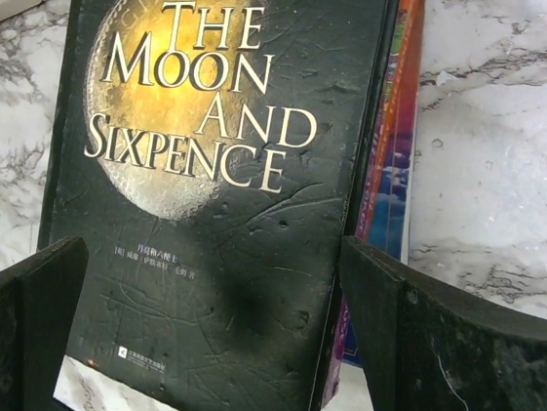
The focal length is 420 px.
How much does the wrist need to advance for the fingertips to be even with the dark-spined book near column 223, row 66?
=> Roughly 62 millimetres ahead of the tips.
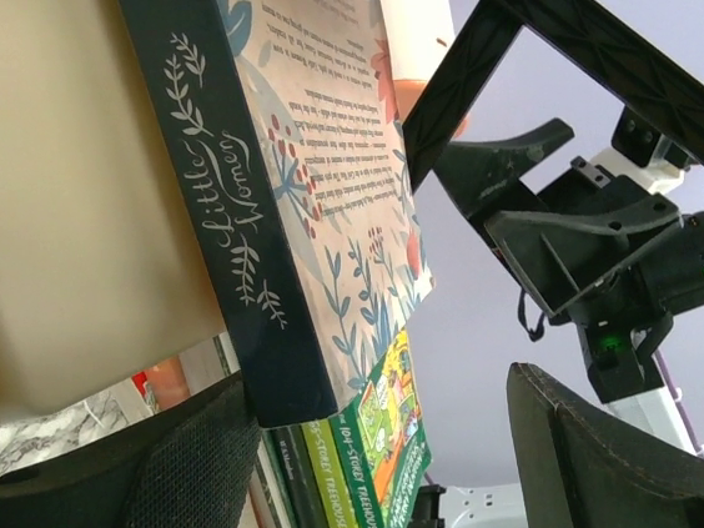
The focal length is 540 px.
How much does the wrist need to advance for the fingertips to be even with the green book near column 323, row 456?
=> Roughly 91 millimetres ahead of the tips.
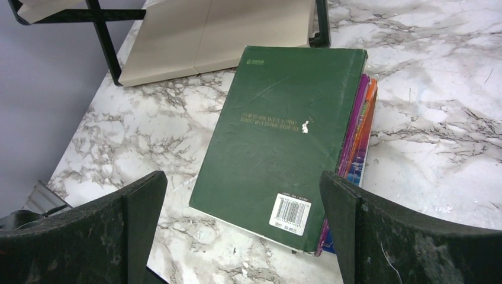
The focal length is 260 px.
How much does the wrist need to advance for the fingertips to be even with the green book near column 276, row 143?
=> Roughly 95 millimetres ahead of the tips.
